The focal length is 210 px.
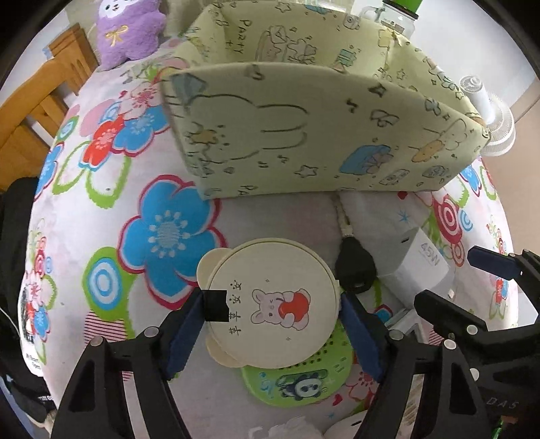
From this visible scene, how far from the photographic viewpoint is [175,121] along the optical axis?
0.211ft

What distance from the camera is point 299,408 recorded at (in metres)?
0.107

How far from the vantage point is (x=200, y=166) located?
9.5cm

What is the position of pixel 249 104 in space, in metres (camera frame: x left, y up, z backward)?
(0.008, 0.045, -0.061)

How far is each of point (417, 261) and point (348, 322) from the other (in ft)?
0.222

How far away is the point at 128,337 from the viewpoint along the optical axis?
0.357 feet

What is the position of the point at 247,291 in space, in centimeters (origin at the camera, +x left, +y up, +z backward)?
(1.3, -2.9, -10.5)

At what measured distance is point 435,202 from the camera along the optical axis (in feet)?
0.530

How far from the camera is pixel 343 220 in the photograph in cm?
14.4

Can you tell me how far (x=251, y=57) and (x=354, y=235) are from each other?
187mm

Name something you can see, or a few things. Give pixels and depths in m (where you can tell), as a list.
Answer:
- black plug [354,270]: 0.132 m
- purple plush [128,30]
- charger [422,266]: 0.115 m
- pale green cartoon-print box [304,128]: 0.076 m
- round cream disc [273,307]: 0.104 m

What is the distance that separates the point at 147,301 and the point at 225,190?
9.2 cm

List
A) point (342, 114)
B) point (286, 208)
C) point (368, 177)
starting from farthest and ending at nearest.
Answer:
1. point (286, 208)
2. point (368, 177)
3. point (342, 114)

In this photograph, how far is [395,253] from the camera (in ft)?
0.440

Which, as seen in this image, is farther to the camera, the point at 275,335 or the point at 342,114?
the point at 275,335

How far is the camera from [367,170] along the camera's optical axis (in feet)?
0.362

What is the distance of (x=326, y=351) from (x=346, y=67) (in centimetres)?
26.0

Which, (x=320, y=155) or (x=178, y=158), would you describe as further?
(x=178, y=158)
